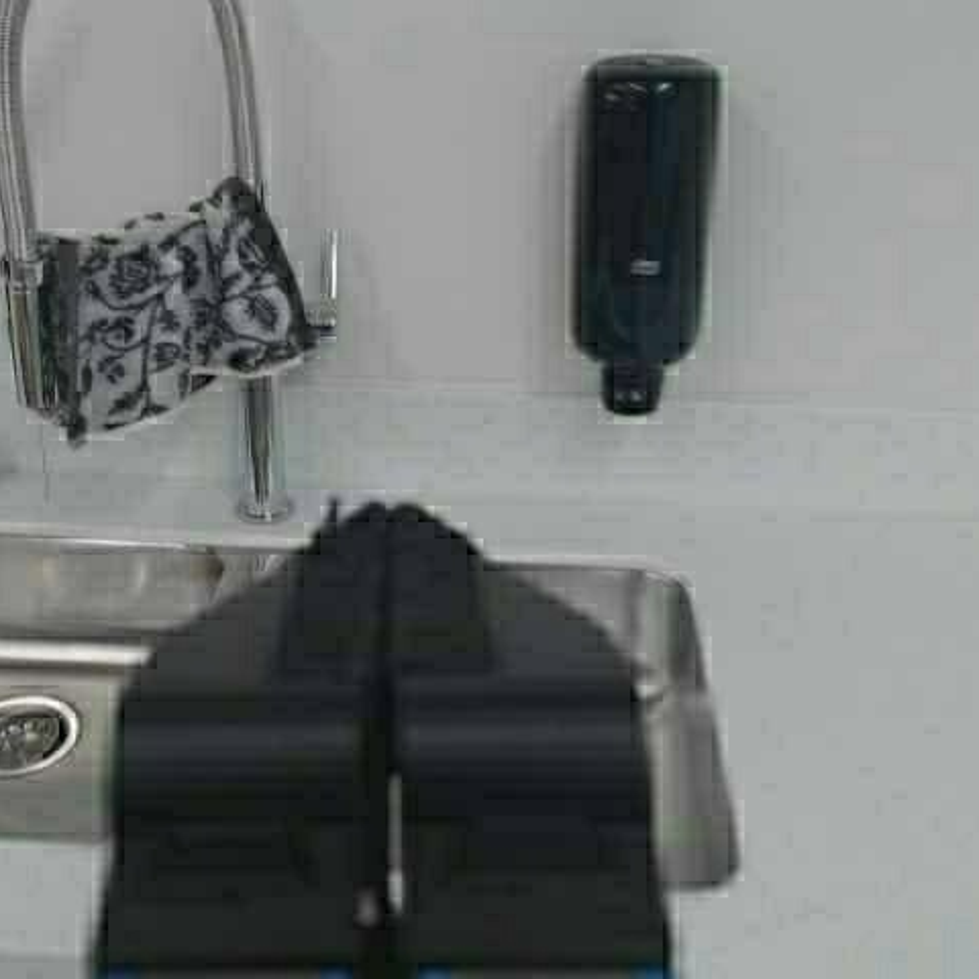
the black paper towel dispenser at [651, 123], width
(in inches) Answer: roughly 3.9 inches
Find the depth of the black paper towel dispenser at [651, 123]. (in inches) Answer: roughly 38.9 inches
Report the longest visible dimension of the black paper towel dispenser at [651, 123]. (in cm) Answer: roughly 28.5 centimeters
